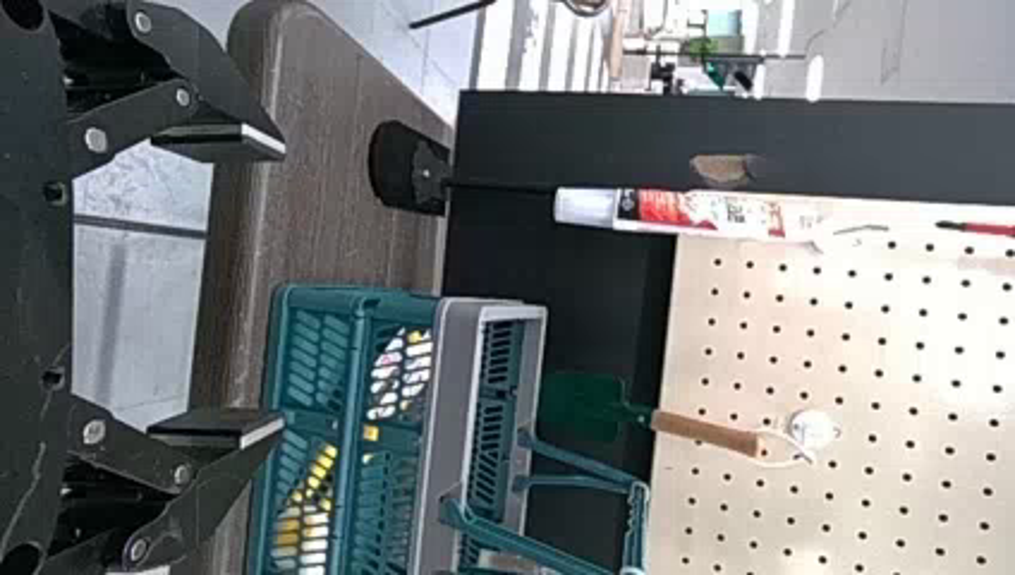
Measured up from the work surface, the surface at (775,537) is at 37 cm.
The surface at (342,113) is 0 cm above the work surface.
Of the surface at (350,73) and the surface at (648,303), the surface at (648,303) is higher.
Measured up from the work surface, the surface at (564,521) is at 17 cm.
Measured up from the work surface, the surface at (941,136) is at 50 cm.
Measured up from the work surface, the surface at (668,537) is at 28 cm.
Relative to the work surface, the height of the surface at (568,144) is 13 cm.
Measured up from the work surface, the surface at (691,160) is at 27 cm.
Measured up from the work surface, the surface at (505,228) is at 7 cm.
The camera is 30 cm above the work surface.
